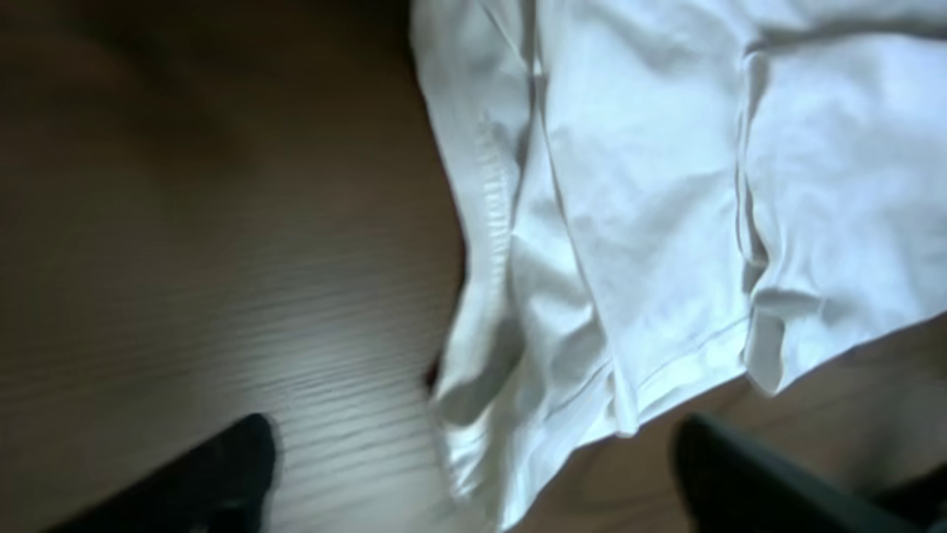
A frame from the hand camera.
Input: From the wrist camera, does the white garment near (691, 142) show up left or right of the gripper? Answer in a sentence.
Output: In the photo, the white garment is found to the right of the gripper.
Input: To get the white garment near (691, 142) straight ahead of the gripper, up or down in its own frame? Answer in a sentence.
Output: For pointing at the white garment near (691, 142), the required vertical shift in the end effector's frame is up.
